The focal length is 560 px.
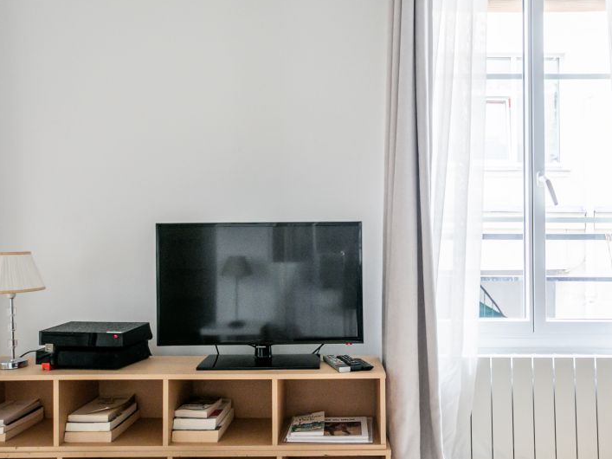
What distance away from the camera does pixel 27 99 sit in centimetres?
251

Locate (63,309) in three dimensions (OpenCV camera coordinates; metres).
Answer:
(-1.05, 0.35, 2.43)

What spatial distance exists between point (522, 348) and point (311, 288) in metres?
1.01

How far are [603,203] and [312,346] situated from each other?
1.43 m

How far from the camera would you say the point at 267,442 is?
1.97m

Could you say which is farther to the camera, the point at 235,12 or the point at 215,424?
the point at 235,12

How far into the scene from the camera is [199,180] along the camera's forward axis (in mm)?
2452

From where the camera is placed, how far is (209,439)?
6.50 ft

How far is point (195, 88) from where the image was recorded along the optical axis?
2.48 m

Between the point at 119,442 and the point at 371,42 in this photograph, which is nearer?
the point at 119,442

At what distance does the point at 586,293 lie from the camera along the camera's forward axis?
2440 mm

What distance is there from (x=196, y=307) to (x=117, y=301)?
467mm

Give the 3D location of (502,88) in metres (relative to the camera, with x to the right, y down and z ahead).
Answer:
(0.88, -0.62, 2.55)

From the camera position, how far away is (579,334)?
7.87 ft

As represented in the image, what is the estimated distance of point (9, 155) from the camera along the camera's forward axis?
2489 millimetres

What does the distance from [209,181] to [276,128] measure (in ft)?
1.21

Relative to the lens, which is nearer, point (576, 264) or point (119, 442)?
point (119, 442)

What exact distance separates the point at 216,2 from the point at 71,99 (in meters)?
0.75

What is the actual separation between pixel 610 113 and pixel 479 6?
773 mm

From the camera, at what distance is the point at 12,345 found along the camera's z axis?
6.97 feet

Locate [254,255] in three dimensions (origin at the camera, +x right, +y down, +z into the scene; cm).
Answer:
(-20, 10, 218)
